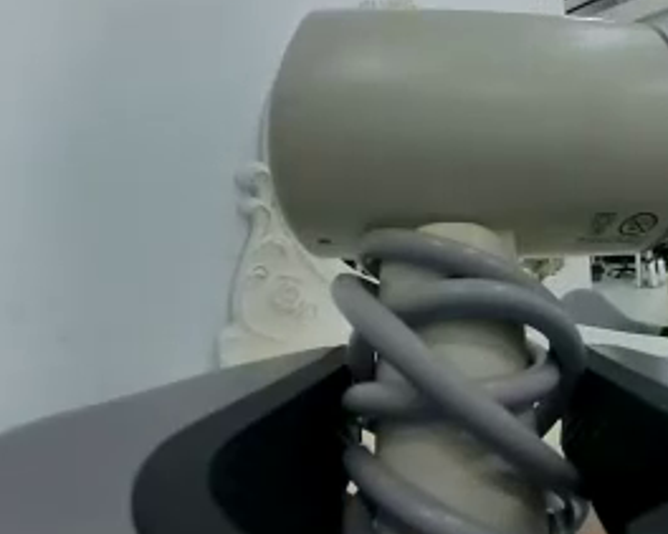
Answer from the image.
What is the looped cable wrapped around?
The handle of the hair dryer.

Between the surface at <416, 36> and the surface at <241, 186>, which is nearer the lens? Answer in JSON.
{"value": "surface at <416, 36>"}

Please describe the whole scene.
A beige hair dryer is held up close to the camera, with its grey cord wound around the handle. Dark gripper fingers reach in from both lower sides. Behind it are a pale wall and a white, ornately carved frame.

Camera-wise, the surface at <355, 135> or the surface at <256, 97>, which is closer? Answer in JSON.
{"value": "surface at <355, 135>"}

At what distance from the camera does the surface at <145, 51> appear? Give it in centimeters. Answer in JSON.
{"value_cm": 61.5}

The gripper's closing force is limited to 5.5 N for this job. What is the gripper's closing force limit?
5.5 N

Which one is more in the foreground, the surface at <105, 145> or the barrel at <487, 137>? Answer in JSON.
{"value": "barrel at <487, 137>"}

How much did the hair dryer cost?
I can't tell from the photo.

